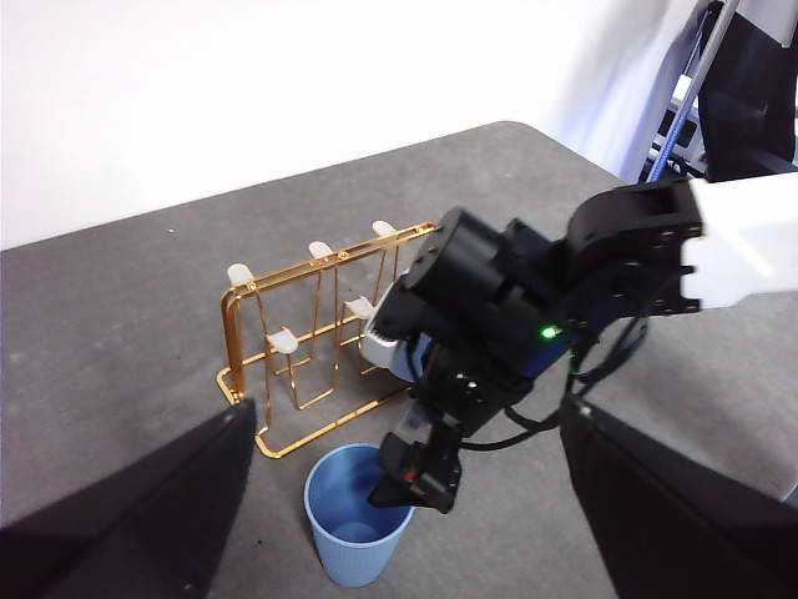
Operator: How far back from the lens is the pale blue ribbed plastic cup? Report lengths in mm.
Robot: 416
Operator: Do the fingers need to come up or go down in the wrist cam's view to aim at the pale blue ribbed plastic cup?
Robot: down
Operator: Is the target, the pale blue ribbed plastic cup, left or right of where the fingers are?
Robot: left
